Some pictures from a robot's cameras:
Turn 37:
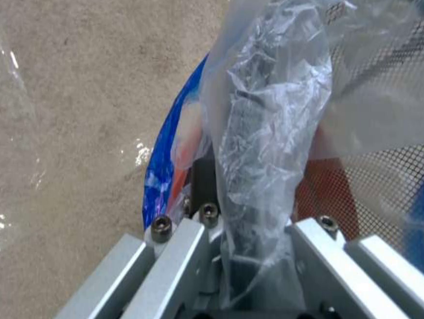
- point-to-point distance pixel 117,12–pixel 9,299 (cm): 43.4
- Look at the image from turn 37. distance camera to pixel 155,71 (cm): 50.6
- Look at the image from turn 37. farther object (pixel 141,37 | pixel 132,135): pixel 141,37
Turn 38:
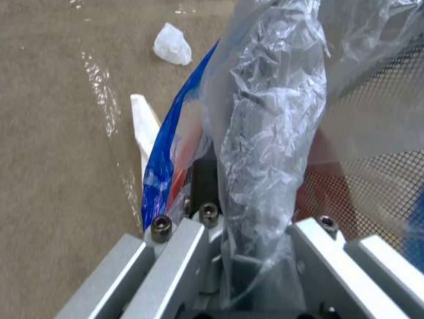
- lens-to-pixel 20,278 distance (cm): 34.6
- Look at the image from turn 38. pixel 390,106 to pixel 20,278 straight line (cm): 47.8
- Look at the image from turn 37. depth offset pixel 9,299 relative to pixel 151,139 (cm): -14.3
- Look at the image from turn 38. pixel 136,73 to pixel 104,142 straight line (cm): 15.2
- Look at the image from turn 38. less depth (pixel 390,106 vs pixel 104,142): pixel 390,106
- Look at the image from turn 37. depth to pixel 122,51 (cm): 48.8
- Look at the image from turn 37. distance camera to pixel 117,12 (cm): 50.8
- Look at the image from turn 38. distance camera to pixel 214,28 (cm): 71.2
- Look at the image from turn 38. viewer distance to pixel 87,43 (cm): 51.3
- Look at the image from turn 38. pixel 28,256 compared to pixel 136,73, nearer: pixel 28,256
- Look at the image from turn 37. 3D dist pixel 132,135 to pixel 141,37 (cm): 18.1
